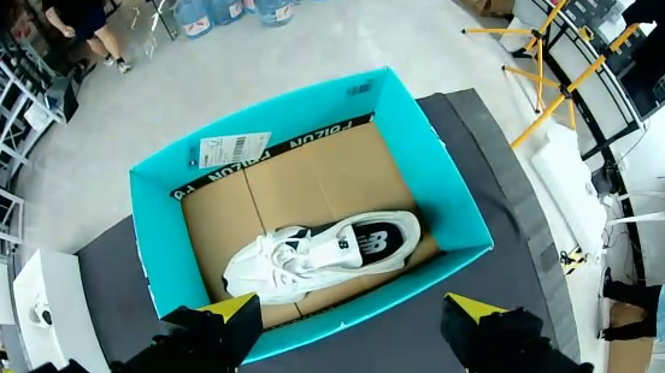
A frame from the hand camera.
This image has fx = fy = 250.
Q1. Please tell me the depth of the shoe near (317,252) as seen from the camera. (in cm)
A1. about 30.7 cm

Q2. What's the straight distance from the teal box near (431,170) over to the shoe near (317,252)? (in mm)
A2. about 188 mm

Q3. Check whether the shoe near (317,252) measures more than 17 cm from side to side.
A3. no

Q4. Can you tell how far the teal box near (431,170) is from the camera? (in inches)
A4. about 13.2 in

